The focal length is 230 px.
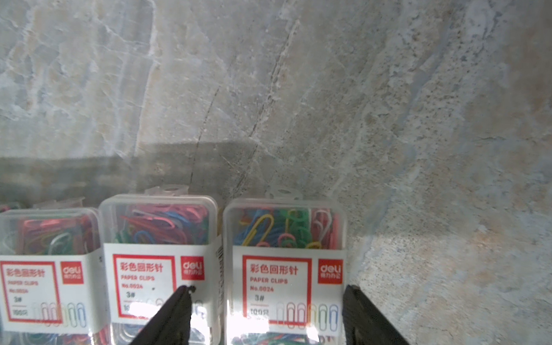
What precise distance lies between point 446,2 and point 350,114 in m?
0.062

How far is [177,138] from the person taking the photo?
4.62 inches

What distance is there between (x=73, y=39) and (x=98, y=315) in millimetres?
129

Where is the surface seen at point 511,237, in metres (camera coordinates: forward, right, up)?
(0.120, 0.114, -0.030)

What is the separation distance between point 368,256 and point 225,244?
0.074m

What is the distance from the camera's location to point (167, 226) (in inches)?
3.89

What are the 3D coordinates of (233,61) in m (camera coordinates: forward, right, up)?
(0.113, -0.021, 0.051)

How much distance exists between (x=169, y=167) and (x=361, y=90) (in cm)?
10.3

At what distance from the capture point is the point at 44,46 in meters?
0.114

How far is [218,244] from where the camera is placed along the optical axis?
10.1cm

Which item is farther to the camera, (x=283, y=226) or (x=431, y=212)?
(x=431, y=212)

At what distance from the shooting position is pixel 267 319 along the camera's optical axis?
0.330 feet

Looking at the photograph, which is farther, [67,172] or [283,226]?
[67,172]

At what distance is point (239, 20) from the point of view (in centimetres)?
11.1

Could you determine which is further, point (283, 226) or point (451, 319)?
point (451, 319)

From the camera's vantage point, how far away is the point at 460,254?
0.399 ft

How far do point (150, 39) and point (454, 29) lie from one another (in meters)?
0.145

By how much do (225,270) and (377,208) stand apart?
0.079 meters

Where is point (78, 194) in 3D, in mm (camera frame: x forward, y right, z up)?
(121, -108, -11)

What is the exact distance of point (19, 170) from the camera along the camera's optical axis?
0.120m

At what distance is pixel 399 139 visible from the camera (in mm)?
116
